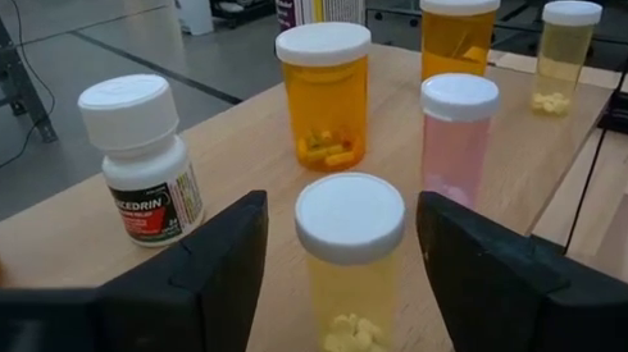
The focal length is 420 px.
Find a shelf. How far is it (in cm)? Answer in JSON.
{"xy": [240, 158], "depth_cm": 23.4}
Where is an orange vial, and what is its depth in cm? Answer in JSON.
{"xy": [324, 94], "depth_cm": 19.3}
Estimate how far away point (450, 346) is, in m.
0.13
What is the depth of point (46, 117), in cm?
231.8
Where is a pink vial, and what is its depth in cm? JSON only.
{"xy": [458, 145], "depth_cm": 15.0}
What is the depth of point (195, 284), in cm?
6.0
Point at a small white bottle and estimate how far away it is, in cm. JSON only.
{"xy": [142, 158], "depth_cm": 15.7}
